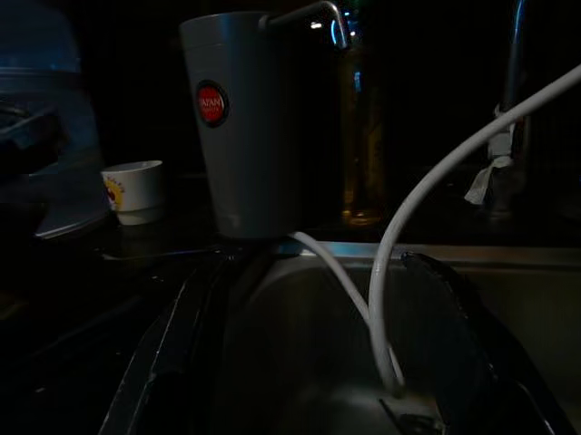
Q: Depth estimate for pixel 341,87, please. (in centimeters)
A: 41.0 cm or so.
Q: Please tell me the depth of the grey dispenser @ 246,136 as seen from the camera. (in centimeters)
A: About 39.3 cm.
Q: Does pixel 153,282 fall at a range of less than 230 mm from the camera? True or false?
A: False.
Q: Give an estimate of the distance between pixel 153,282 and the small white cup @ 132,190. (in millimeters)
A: They're about 205 mm apart.
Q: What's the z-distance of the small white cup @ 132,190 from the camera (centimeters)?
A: 51.2 cm.
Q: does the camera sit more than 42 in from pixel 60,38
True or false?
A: False.
